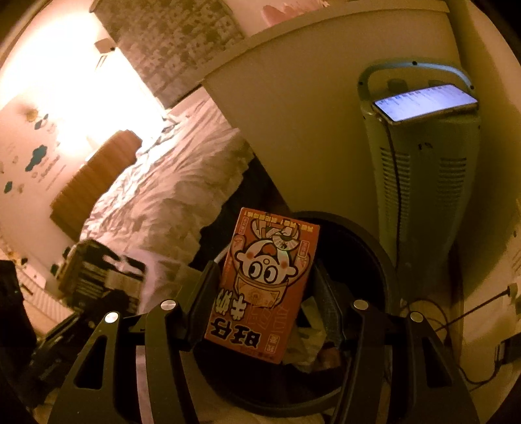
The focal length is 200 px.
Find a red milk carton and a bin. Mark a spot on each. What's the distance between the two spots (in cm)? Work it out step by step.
Red milk carton: at (264, 287), depth ≈ 10.9 cm
Bin: at (374, 248), depth ≈ 20.6 cm
Gap in the image plane ≈ 12.9 cm
Depth gap = 20.6 - 10.9 = 9.7 cm
Total distance = √(gap in the image plane² + depth gap²) = √(12.9² + 9.7²) = 16.1 cm
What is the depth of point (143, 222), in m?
0.639
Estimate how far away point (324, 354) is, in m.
0.331
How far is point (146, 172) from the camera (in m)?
1.577
